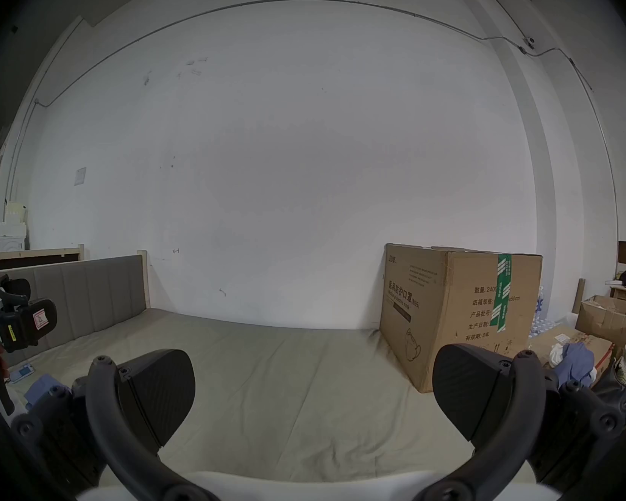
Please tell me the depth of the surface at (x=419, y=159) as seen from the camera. About 1113 millimetres.
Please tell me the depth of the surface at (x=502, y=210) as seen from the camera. About 1127 millimetres.
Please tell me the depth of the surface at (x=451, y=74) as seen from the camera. About 1055 millimetres.
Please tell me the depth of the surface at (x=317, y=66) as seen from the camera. About 1084 millimetres.
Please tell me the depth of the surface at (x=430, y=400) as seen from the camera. About 528 millimetres.
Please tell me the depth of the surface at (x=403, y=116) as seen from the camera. About 1097 millimetres.
